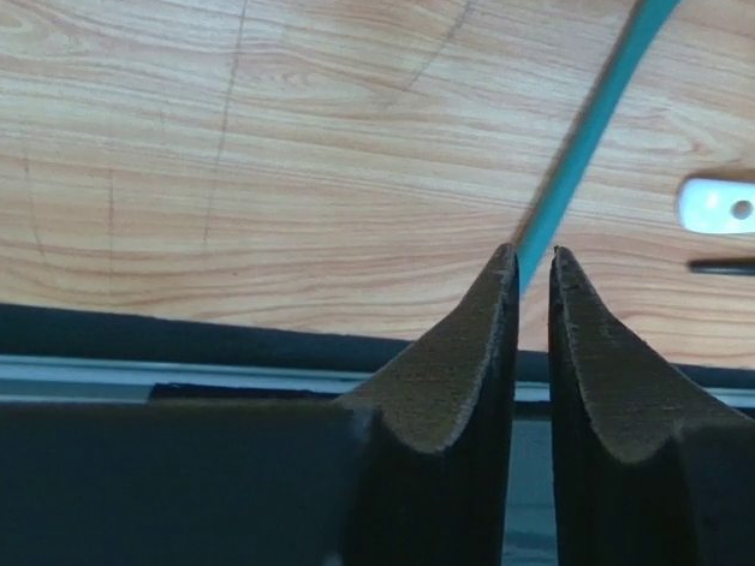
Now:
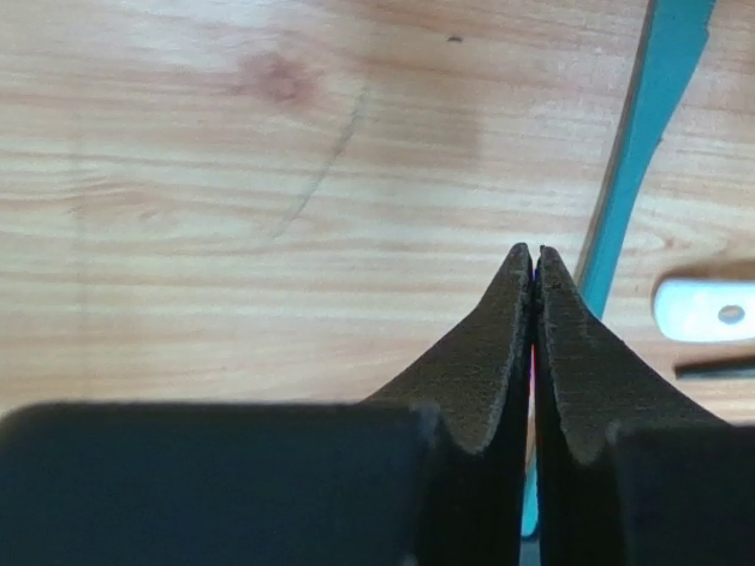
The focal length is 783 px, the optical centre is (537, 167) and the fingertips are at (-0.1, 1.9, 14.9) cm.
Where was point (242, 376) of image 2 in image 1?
[337, 232]
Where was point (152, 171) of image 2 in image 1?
[301, 37]
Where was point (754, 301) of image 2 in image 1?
out of view
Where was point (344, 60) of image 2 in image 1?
out of view
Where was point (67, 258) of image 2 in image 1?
[217, 107]
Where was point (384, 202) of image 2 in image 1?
[478, 85]
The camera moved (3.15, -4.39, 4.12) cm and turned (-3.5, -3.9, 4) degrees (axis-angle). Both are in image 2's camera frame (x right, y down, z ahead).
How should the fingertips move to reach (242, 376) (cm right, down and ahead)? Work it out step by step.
Same point in image 1: (337, 232)
Lens distortion: small
Without the rotation = (337, 232) rotated by (3.5, 3.9, -4) degrees = (397, 195)
Parallax in y = 195 - 376 = -181 px
Pixels from centre = 195 - 167 = 28 px
Depth = (focal length × move down - pixels from centre × move ahead) / parallax = (783 × (-4.39) - 28 × 4.12) / (-181) = (-3437.37 - 115.36) / (-181) = -3552.73 / (-181) = 19.6 cm
Right of the camera = (x - centre x) × depth / focal length = (242 - 537) × 19.6 / 783 = -7.4 cm
Down from the camera = (y - centre y) × depth / focal length = (376 - 167) × 19.6 / 783 = 5.2 cm
Offset = (right, down, depth) - fingertips = (-7.4, 5.2, 19.6) - (-0.1, 1.9, 14.9) = (-7.3, 3.3, 4.7) cm
Would closing now pinch that exact spot? no
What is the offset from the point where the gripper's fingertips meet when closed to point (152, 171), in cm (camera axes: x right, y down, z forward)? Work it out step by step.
Same point in image 1: (301, 37)
Lens distortion: small
Without the rotation = (301, 37) rotated by (3.5, 3.9, -4) degrees = (346, 5)
Parallax in x = 346 - 152 = 194 px
Pixels from centre = 346 - 537 = -191 px
Depth = (focal length × move right - pixels from centre × move ahead) / parallax = (783 × 3.15 - (-191) × 4.12) / 194 = (2466.45 - (-786.92)) / 194 = 3253.37 / 194 = 16.8 cm
Right of the camera = (x - centre x) × depth / focal length = (152 - 537) × 16.8 / 783 = -8.3 cm
Down from the camera = (y - centre y) × depth / focal length = (171 - 167) × 16.8 / 783 = 0.1 cm
Offset = (right, down, depth) - fingertips = (-8.3, 0.1, 16.8) - (-0.1, 1.9, 14.9) = (-8.2, -1.8, 1.9) cm
Would closing now pinch that exact spot? no
